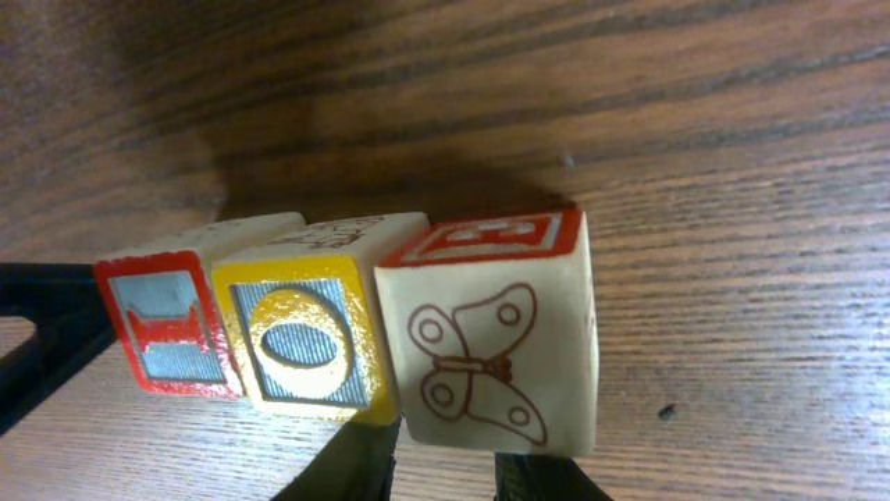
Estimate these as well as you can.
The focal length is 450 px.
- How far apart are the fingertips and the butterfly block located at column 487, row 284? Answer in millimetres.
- 45 mm
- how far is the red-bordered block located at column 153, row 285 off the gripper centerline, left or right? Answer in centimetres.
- 5.3 cm to the left
